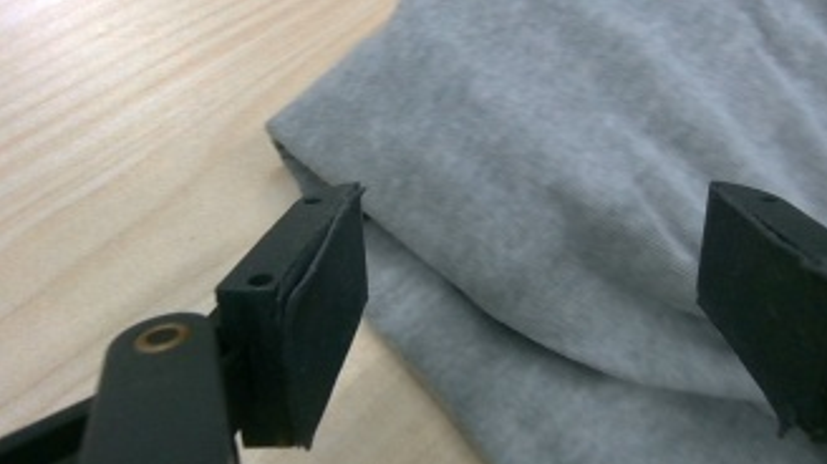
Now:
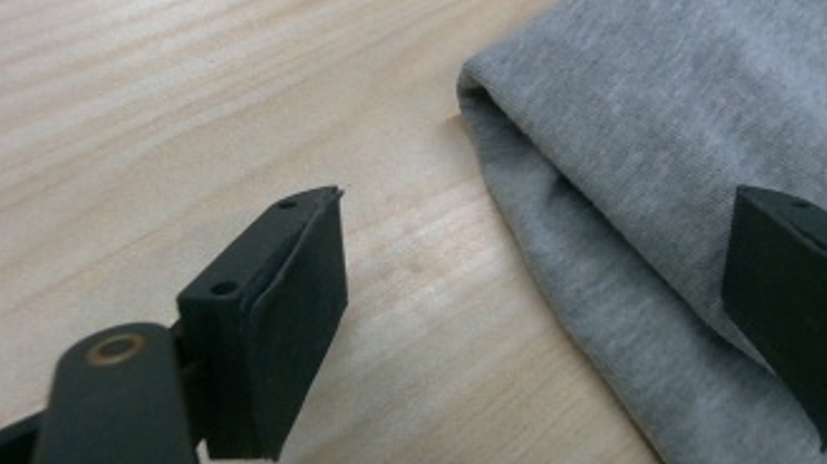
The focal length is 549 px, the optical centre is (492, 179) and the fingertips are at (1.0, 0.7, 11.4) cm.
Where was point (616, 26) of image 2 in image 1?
[375, 77]
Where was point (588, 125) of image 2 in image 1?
[358, 161]
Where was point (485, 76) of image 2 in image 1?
[278, 134]
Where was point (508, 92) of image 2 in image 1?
[296, 143]
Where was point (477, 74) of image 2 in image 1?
[274, 133]
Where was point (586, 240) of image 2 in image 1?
[389, 254]
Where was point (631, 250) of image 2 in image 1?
[416, 257]
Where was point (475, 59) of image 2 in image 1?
[273, 120]
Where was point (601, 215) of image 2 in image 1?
[387, 232]
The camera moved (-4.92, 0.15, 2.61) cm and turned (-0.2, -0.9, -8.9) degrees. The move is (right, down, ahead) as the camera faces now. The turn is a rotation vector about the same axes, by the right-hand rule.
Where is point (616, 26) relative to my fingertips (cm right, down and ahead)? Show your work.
In image 1: (375, 77)
Lens distortion: small
With the camera's turn undone = (375, 77) rotated by (0.2, 0.9, 8.9) degrees = (401, 59)
Disparity in x = 401 − 616 = -215 px
Pixels from centre = 401 − 492 = -91 px
Depth = (focal length × move right − pixels from centre × move ahead) ÷ disparity = (549 × (-4.92) − (-91) × 2.61) ÷ (-215) = (-2701.08 − (-237.51)) ÷ (-215) = -2463.57 ÷ (-215) = 11.5 cm
Right of the camera = (x − centre x) × depth ÷ focal length = (616 − 492) × 11.5 ÷ 549 = 2.6 cm
Down from the camera = (y − centre y) × depth ÷ focal length = (26 − 179) × 11.5 ÷ 549 = -3.2 cm
Offset = (right, down, depth) − fingertips = (2.6, -3.2, 11.5) − (1.0, 0.7, 11.4) = (1.6, -3.9, 0.1) cm
Would the fingertips close on that exact spot? no
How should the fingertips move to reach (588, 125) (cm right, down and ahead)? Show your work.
In image 1: (358, 161)
Lens distortion: small
With the camera's turn undone = (358, 161) rotated by (0.2, 0.9, 8.9) degrees = (372, 139)
Disparity in x = 372 − 588 = -216 px
Pixels from centre = 372 − 492 = -120 px
Depth = (focal length × move right − pixels from centre × move ahead) ÷ disparity = (549 × (-4.92) − (-120) × 2.61) ÷ (-216) = (-2701.08 − (-313.2)) ÷ (-216) = -2387.88 ÷ (-216) = 11.1 cm
Right of the camera = (x − centre x) × depth ÷ focal length = (588 − 492) × 11.1 ÷ 549 = 1.9 cm
Down from the camera = (y − centre y) × depth ÷ focal length = (125 − 179) × 11.1 ÷ 549 = -1.1 cm
Offset = (right, down, depth) − fingertips = (1.9, -1.1, 11.1) − (1.0, 0.7, 11.4) = (0.9, -1.8, -0.3) cm
Would the fingertips close on that exact spot? no
